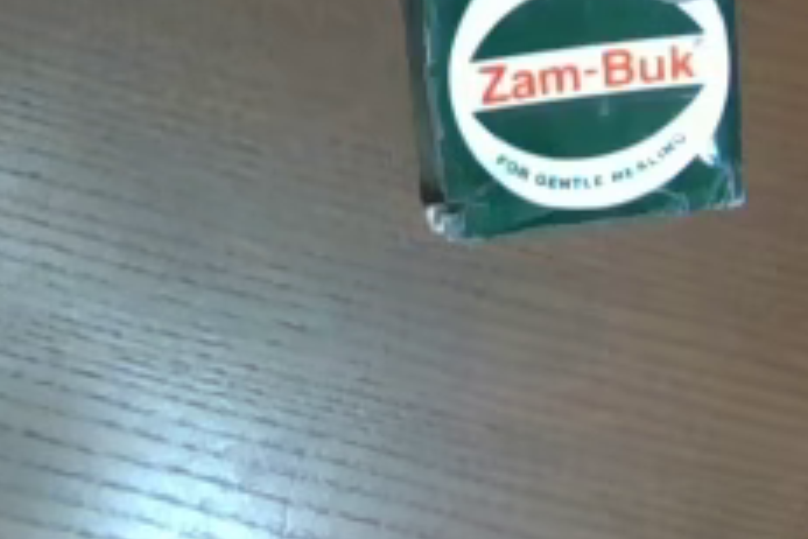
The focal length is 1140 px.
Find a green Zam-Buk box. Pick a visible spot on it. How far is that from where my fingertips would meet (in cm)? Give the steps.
Where the fingertips would meet: pixel (271, 503), depth ≈ 9.5 cm
Green Zam-Buk box: pixel (571, 22), depth ≈ 22.2 cm
Ahead = object depth − fingertip depth = 22.2 − 9.5 = 12.7 cm
Right of the fingertips ≈ 5.8 cm
Down from the fingertips ≈ -4.9 cm
Distance = √(ahead² + right² + down²) = √(12.7² + 5.8² + (-4.9)²) = 14.8 cm
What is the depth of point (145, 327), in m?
0.257
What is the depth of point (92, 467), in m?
0.263
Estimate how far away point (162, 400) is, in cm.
26.0
